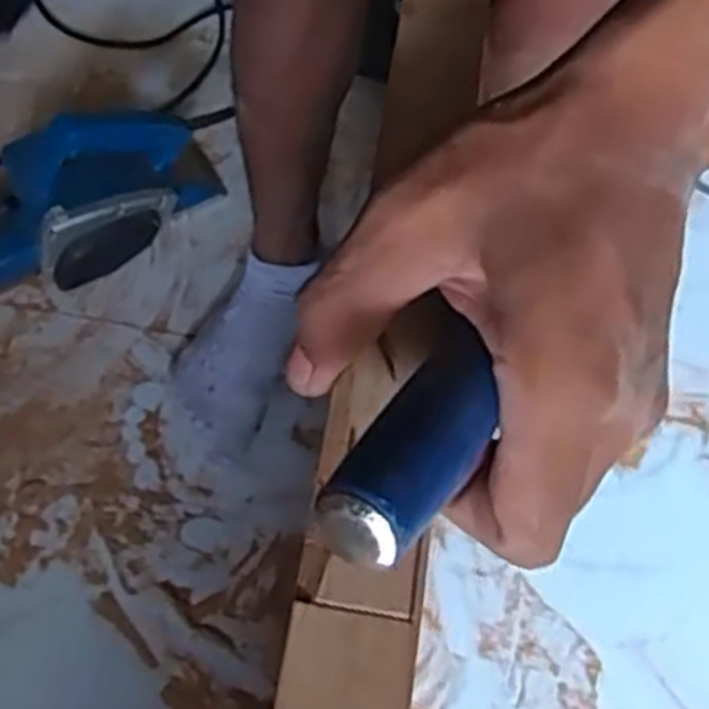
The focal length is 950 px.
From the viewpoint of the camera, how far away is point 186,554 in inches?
33.42

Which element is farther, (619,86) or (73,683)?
(73,683)

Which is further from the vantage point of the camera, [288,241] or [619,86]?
[288,241]

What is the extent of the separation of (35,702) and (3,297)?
15.61 inches

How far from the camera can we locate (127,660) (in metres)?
0.804

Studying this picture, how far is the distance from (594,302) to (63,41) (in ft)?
3.478

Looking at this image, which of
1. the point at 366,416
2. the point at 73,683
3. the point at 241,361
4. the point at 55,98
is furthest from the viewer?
the point at 55,98

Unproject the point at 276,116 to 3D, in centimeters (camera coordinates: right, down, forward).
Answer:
(-6.3, -19.0, 74.3)

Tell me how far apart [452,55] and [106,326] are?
0.686m

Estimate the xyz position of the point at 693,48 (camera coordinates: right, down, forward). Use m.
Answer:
(0.089, -0.080, 0.246)

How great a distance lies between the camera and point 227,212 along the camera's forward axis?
3.362ft

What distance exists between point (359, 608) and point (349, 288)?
0.274 ft

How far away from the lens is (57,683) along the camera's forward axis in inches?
31.17

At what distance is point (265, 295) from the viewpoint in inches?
34.75

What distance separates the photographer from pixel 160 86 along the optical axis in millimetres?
1097

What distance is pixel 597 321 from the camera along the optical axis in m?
0.232

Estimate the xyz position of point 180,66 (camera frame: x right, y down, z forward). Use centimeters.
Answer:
(-21.2, -35.1, 112.0)

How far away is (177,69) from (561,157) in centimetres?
96.2

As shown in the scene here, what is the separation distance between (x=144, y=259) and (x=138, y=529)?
290mm

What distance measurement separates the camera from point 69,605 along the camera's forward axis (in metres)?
0.819

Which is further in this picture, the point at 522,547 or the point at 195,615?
the point at 195,615

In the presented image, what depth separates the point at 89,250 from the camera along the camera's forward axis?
0.952 metres

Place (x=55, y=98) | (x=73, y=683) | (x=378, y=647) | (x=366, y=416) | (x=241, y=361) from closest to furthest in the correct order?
1. (x=378, y=647)
2. (x=366, y=416)
3. (x=73, y=683)
4. (x=241, y=361)
5. (x=55, y=98)
